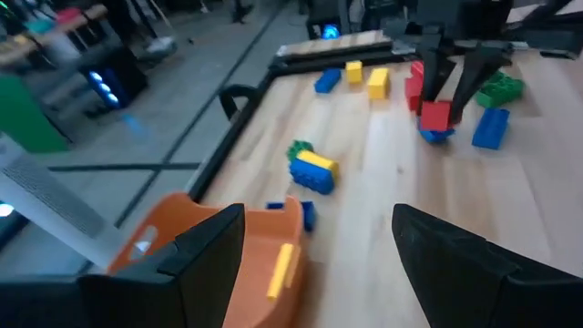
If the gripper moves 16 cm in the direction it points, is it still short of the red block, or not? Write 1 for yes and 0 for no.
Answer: 1
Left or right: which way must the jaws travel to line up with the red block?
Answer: Right
